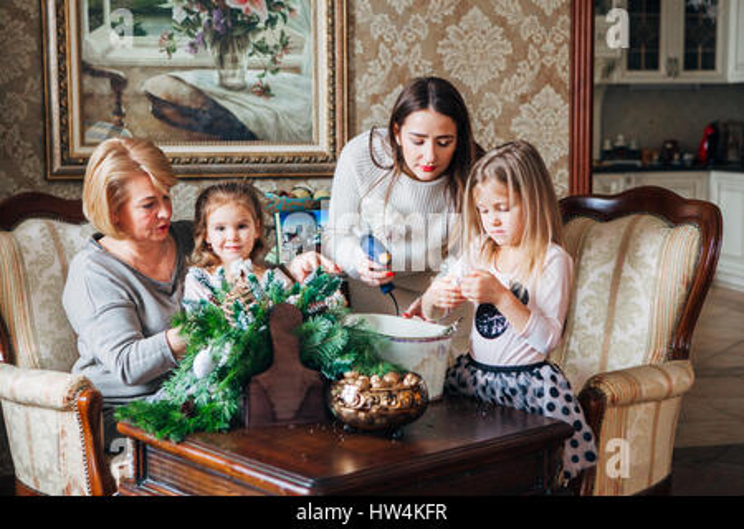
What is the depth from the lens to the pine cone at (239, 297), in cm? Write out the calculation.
Edges: (247, 274), (231, 324)
Actual span parallel to the image plane ≈ 9.8 cm
Span in the image = sqrt((247 - 231)^2 + (324 - 274)^2) = 52 px
Focal length ≈ 920 px
Distance from the camera = focal length * actual span / span in the image = 920 * 9.8 / 52 = 173.4 cm
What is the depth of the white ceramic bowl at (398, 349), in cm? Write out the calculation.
Edges: (347, 320), (452, 339)
Actual span parallel to the image plane ≈ 21.5 cm
Span in the image = sqrt((452 - 347)^2 + (339 - 320)^2) = 107 px
Distance from the camera = focal length * actual span / span in the image = 920 * 21.5 / 107 = 184.9 cm
